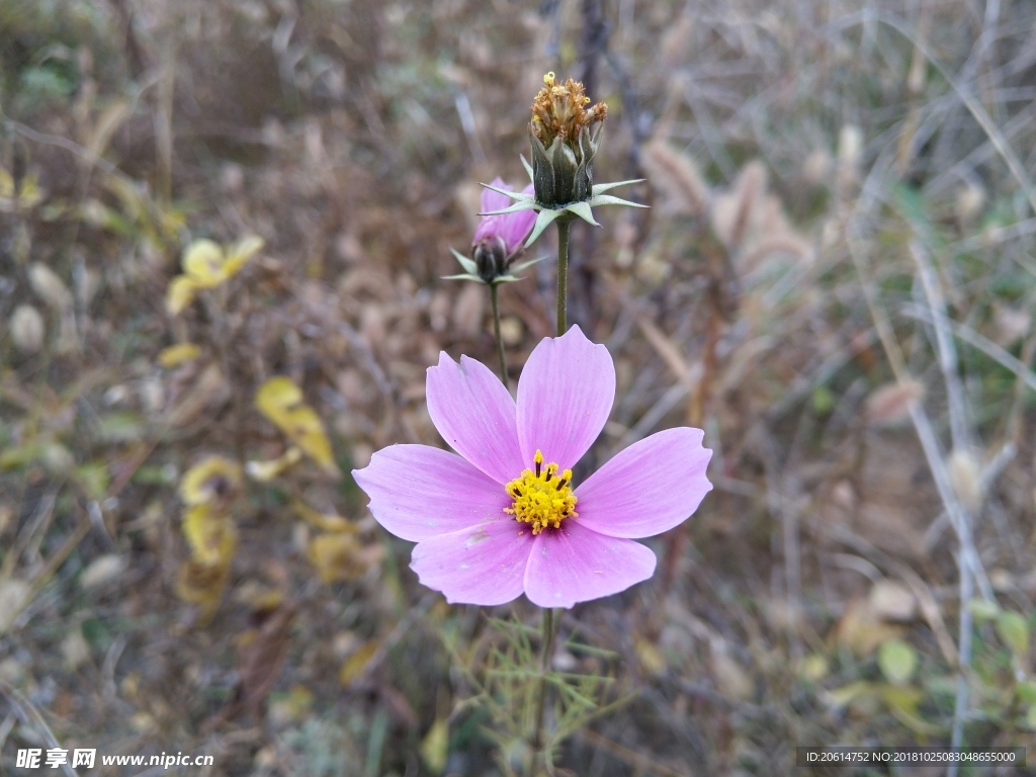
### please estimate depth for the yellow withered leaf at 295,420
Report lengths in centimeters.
~24.3 cm

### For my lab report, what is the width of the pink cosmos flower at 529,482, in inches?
~2.3 in

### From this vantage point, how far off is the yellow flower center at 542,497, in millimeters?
~168 mm

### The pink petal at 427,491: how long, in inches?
~1.1 in

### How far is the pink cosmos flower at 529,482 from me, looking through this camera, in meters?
~0.170 m

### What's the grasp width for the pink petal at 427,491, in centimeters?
~1.6 cm

